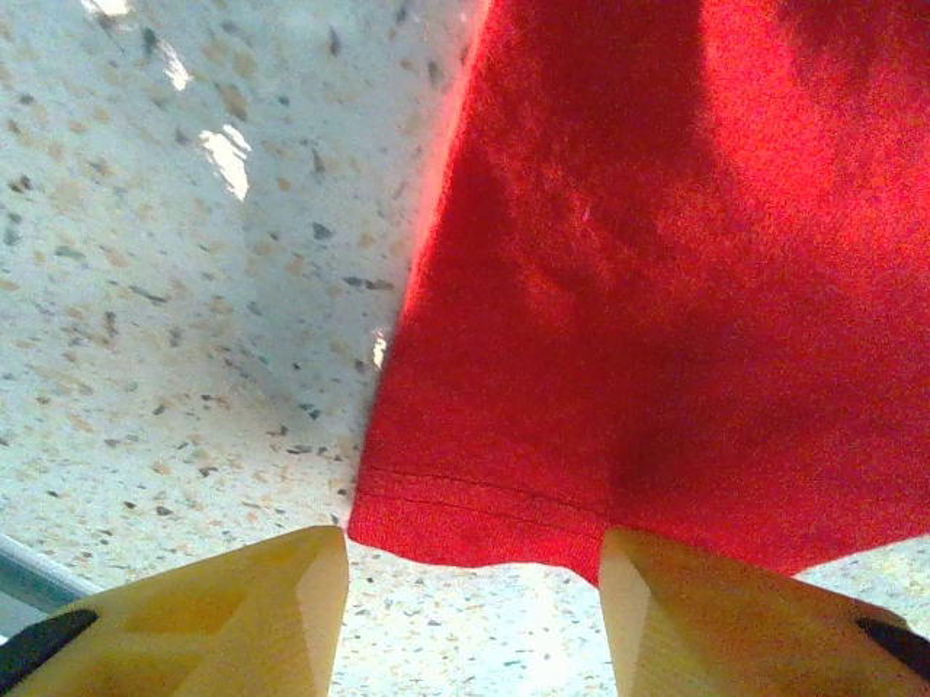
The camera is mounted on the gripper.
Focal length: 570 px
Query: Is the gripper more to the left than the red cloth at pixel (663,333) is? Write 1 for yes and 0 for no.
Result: 1
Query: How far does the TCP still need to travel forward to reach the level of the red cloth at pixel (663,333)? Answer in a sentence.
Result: Along where the gripper points, the separation between its tips and the red cloth at pixel (663,333) is 1.2 centimeters.
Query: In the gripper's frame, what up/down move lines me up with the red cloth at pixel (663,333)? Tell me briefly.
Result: It's 3.5 centimeters up.
